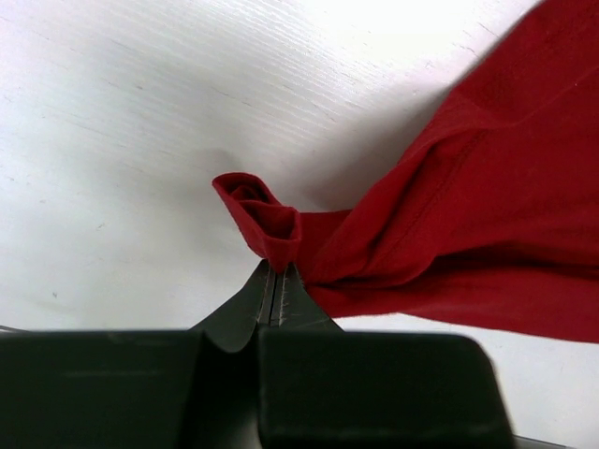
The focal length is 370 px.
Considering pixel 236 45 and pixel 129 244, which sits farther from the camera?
pixel 129 244

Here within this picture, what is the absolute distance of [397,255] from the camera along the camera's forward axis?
21.5cm

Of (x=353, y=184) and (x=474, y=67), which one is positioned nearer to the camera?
(x=474, y=67)

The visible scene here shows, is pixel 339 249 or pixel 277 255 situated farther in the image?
pixel 339 249

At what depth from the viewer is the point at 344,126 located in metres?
0.192

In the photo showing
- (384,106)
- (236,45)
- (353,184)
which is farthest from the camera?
(353,184)

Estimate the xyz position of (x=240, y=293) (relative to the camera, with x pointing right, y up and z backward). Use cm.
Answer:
(-1.5, -1.9, -10.6)

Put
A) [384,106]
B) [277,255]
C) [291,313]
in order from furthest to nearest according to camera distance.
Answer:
1. [384,106]
2. [277,255]
3. [291,313]

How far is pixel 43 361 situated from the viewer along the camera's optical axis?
0.032 metres

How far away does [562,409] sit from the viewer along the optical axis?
383 mm

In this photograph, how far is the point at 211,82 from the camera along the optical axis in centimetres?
17.5

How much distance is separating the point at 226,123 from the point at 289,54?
46 mm

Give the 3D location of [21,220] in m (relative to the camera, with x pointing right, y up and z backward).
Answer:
(-0.159, 0.005, -0.214)

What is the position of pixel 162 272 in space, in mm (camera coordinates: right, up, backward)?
(-86, -30, -243)

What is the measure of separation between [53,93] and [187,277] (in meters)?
0.130

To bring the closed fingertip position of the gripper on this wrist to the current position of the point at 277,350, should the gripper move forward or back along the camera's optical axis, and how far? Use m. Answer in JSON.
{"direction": "back", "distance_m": 0.115}

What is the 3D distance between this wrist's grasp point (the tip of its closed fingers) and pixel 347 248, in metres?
0.062

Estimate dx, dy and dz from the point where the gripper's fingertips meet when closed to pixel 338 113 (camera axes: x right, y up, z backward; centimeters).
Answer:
(2.9, 7.5, -3.8)

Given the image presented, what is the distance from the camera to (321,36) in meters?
0.167

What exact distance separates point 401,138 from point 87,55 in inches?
6.23

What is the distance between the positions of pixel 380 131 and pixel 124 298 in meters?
0.202

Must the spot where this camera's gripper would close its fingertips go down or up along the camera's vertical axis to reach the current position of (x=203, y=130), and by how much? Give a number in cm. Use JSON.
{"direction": "up", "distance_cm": 6.7}

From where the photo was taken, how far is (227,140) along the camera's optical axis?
193mm

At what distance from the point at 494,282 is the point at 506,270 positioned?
1.1 cm

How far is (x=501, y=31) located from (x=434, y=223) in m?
0.099

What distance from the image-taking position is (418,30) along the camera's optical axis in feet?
0.548

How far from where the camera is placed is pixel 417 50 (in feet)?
0.564
